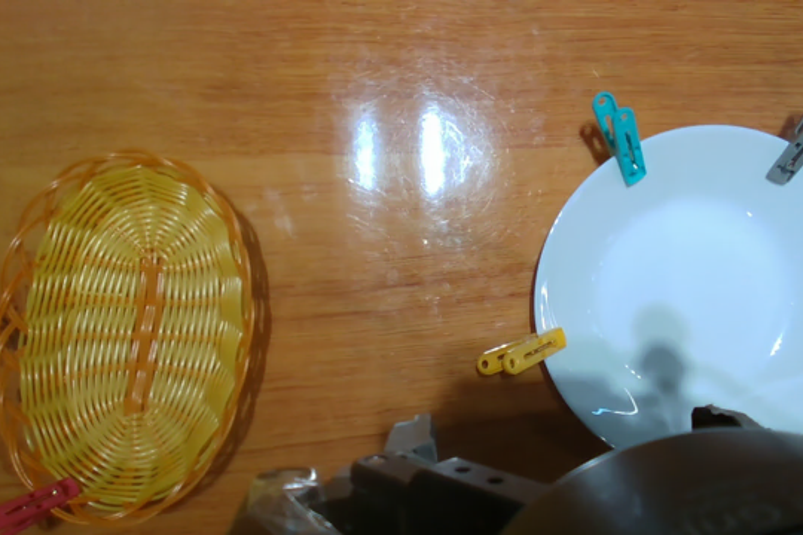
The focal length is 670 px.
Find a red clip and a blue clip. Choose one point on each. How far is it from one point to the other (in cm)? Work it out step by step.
Red clip: at (52, 492), depth ≈ 38.4 cm
Blue clip: at (614, 118), depth ≈ 35.6 cm
Offset in the image plane ≈ 37.5 cm
Depth offset = 38.4 - 35.6 = 2.8 cm
Total distance = sqrt(offset in the image plane^2 + depth offset^2) = sqrt(37.5^2 + 2.8^2) = 37.6 cm
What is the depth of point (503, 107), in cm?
42.2
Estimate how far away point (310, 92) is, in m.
0.423
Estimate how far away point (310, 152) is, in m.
0.424
